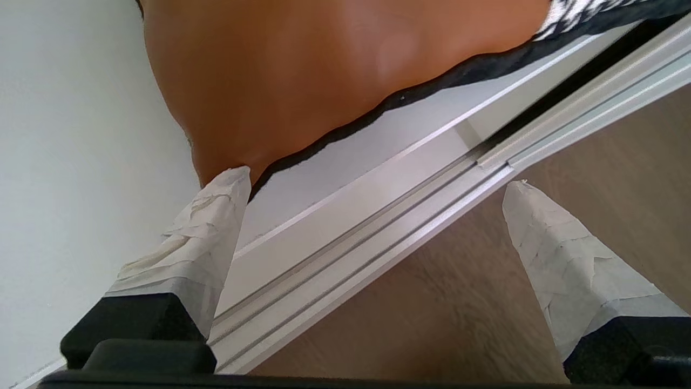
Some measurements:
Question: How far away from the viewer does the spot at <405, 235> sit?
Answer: 27.2 in

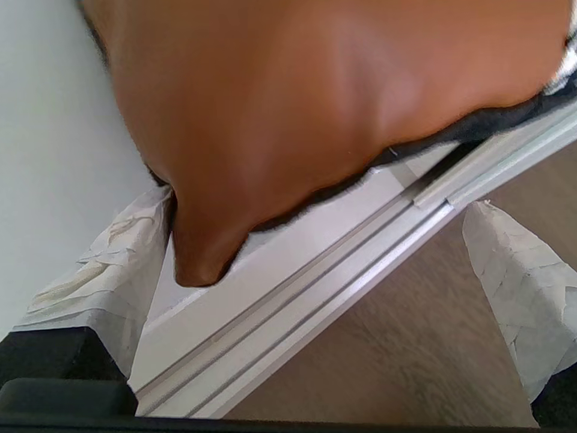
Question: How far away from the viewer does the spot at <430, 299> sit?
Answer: 31.3 in

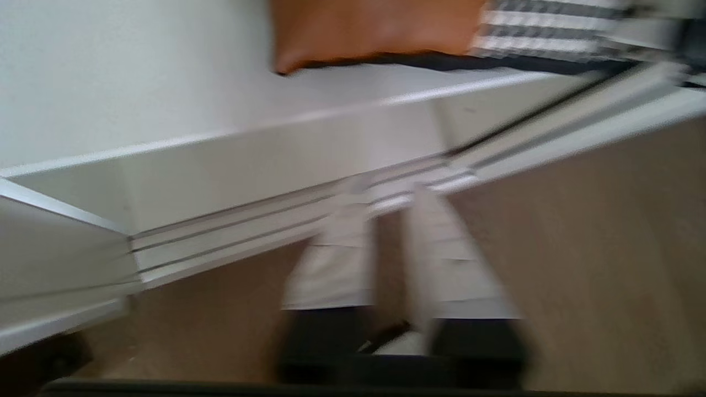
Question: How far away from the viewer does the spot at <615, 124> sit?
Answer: 21.1 in

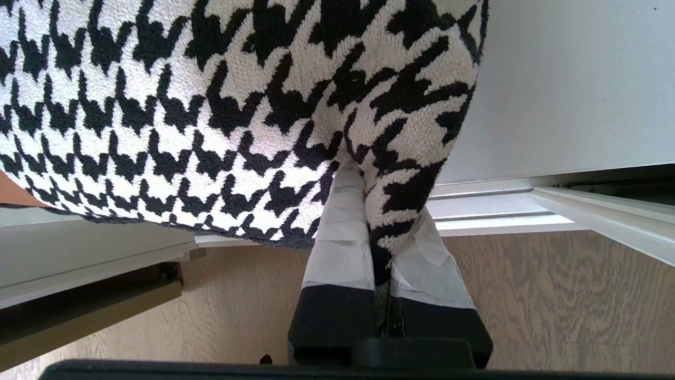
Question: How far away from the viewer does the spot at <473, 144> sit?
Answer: 6.3 in

